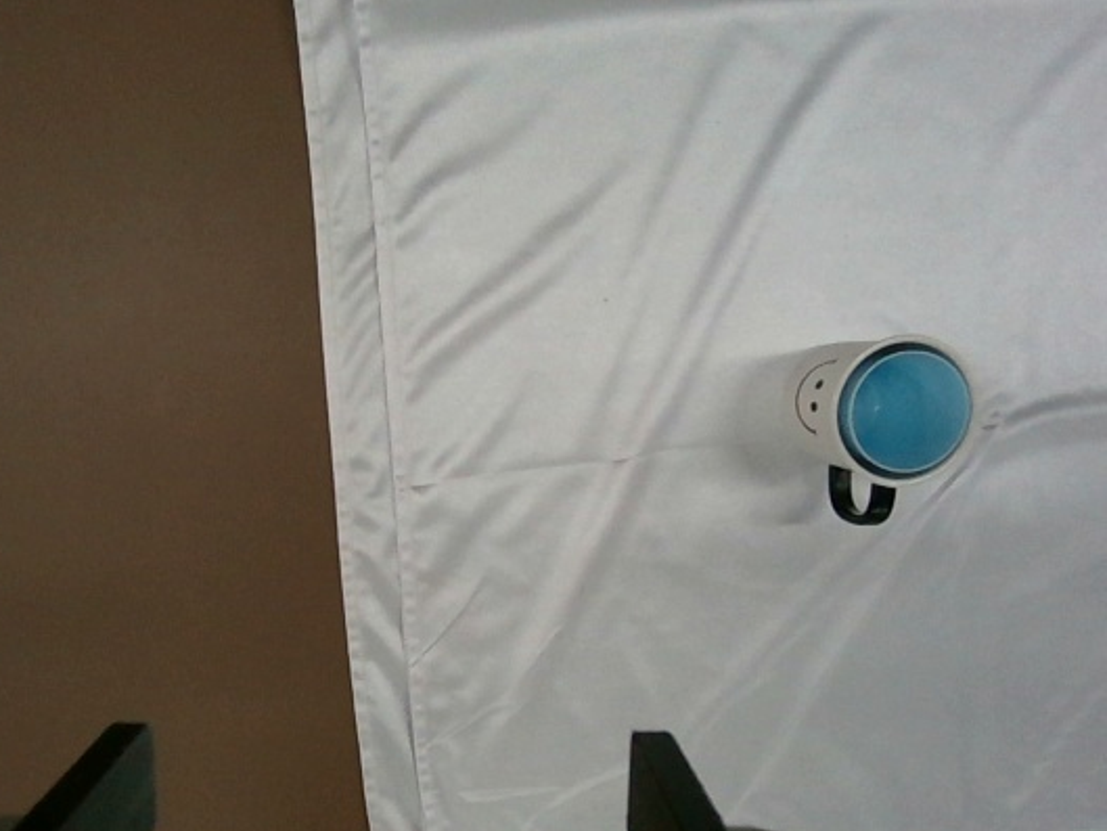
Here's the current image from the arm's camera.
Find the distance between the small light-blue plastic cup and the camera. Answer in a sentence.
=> Seen from the camera, the small light-blue plastic cup lies at a depth of 51.5 centimeters.
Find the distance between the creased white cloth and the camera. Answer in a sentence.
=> Seen from the camera, the creased white cloth lies at a depth of 56.6 centimeters.
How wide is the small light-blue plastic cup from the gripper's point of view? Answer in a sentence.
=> A gripper closing on the small light-blue plastic cup needs an opening of about 8.3 centimeters.
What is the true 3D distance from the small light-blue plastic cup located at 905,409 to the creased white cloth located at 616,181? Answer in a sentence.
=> The distance separating the small light-blue plastic cup located at 905,409 and the creased white cloth located at 616,181 is roughly 24.4 centimeters.
